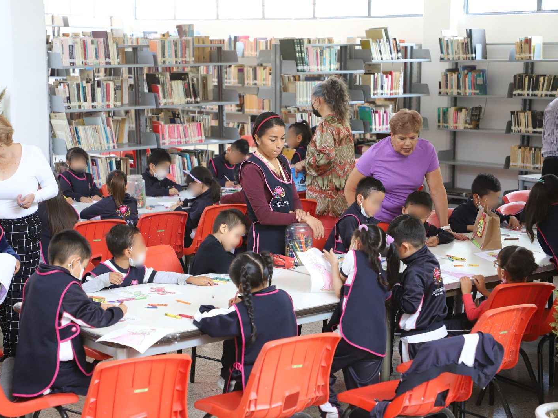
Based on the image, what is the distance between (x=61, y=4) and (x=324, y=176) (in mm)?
11995

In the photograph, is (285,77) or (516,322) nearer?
(516,322)

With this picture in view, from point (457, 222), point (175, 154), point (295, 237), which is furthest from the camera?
point (175, 154)

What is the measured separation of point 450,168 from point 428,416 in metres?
7.18

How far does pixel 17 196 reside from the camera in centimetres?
360

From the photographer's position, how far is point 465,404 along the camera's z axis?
3.56 metres

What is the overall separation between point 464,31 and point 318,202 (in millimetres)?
5647

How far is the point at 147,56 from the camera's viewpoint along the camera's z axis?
23.6 ft

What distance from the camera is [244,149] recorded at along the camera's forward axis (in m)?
6.45

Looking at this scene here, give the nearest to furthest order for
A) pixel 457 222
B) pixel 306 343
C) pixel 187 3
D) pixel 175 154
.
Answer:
1. pixel 306 343
2. pixel 457 222
3. pixel 175 154
4. pixel 187 3

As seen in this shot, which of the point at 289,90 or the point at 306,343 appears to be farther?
the point at 289,90

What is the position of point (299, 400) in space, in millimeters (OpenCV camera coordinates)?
(73, 690, 2595)

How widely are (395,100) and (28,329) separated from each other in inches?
314

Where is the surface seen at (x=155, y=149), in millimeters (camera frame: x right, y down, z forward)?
(-1187, -574, 6910)

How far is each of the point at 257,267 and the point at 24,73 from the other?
178 inches

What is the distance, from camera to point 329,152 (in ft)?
15.5

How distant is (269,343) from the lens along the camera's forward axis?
2.37 m

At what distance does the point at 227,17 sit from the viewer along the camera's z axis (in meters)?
13.3

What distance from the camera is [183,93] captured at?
7654 mm

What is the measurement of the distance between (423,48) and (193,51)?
363 cm

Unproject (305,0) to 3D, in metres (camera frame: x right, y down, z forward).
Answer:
(0.44, -3.47, 12.00)

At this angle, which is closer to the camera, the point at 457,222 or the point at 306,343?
the point at 306,343

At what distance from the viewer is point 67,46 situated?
6746mm
